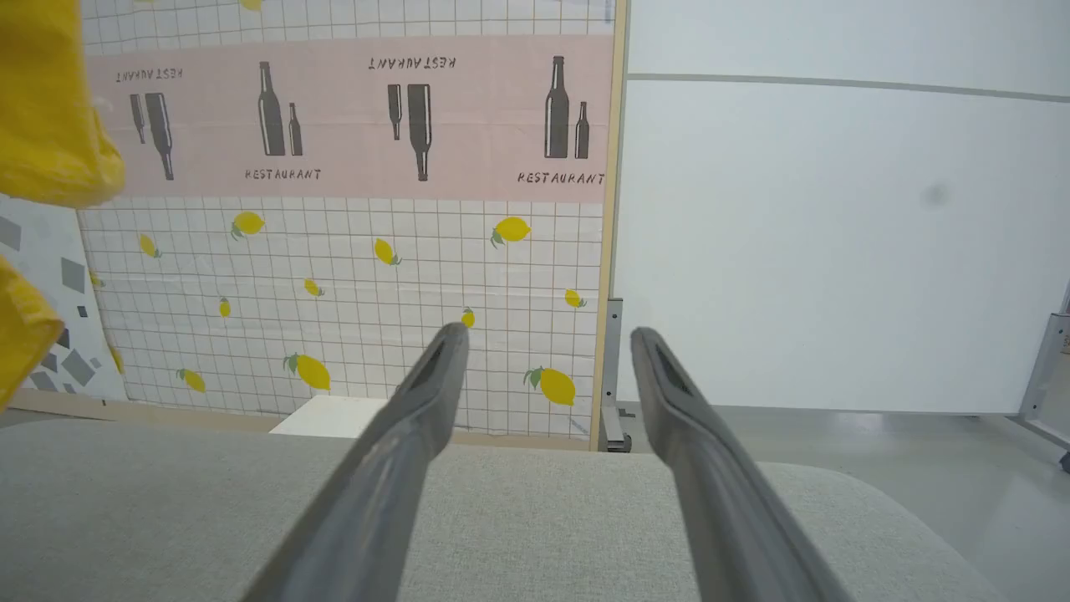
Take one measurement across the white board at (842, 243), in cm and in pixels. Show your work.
Physical span ~ 77.7 cm
Opposite edges: (836, 408), (849, 88)
Span in pixels = sqrt((849 - 836)**2 + (408 - 88)**2) = 320 px
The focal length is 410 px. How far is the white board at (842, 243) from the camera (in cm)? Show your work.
Depth = focal length * physical span / span in pixels = 410 * 77.7 / 320 = 99.6 cm
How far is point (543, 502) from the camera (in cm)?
36.5
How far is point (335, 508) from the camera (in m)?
0.060
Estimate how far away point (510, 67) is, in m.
0.766
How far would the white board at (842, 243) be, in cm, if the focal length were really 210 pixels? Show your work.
Depth = focal length * physical span / span in pixels = 210 * 77.7 / 320 = 51.0 cm
